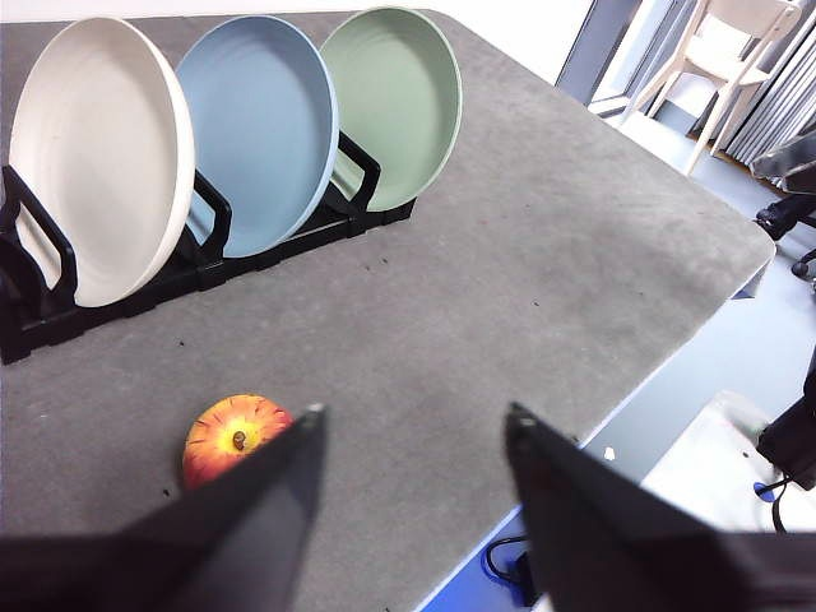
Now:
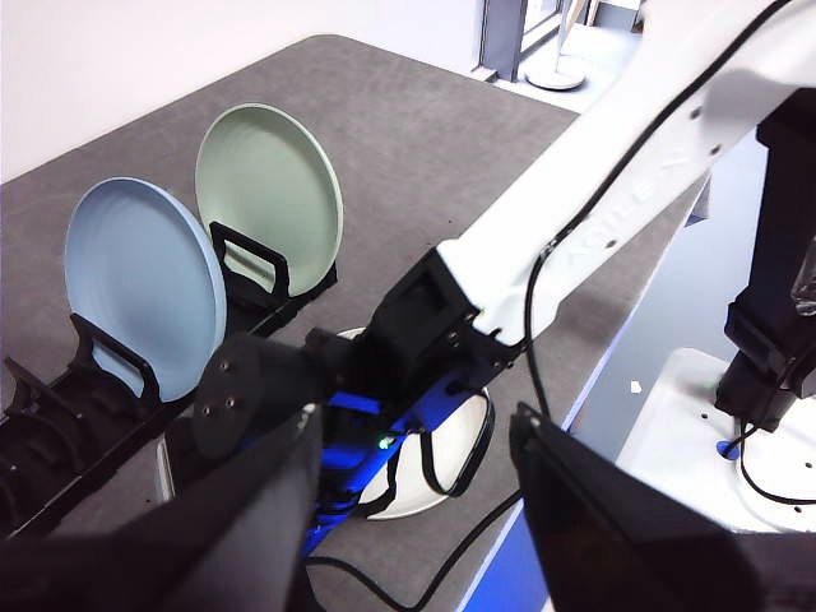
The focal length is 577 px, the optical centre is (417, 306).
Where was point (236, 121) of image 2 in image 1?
[373, 22]
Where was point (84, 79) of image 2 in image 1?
out of view
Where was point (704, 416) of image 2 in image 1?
[745, 454]
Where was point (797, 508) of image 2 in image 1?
out of view
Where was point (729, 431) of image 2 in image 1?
[767, 475]
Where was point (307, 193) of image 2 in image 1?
[423, 114]
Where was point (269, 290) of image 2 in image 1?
[349, 198]
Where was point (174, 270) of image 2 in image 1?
[282, 130]
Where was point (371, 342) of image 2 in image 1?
moved
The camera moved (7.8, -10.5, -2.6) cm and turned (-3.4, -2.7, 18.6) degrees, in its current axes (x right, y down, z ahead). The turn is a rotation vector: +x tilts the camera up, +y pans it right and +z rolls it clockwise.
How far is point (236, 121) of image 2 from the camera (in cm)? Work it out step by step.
Same point in image 1: (373, 22)
Lens distortion: small
Without the rotation = (373, 22) rotated by (3.4, 2.7, -18.6) degrees = (303, 6)
Parallax in y = 6 - 121 = -115 px
Pixels from centre = 6 - 306 = -300 px
Depth = (focal length * move down - pixels from centre * move ahead) / parallax = (577 * (-10.5) - (-300) * (-2.6)) / (-115) = (-6058.5 - 780) / (-115) = -6838.5 / (-115) = 59.5 cm
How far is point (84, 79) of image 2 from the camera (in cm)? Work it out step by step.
Same point in image 1: out of view, so can't triangulate
Estimated depth: about 82.3 cm
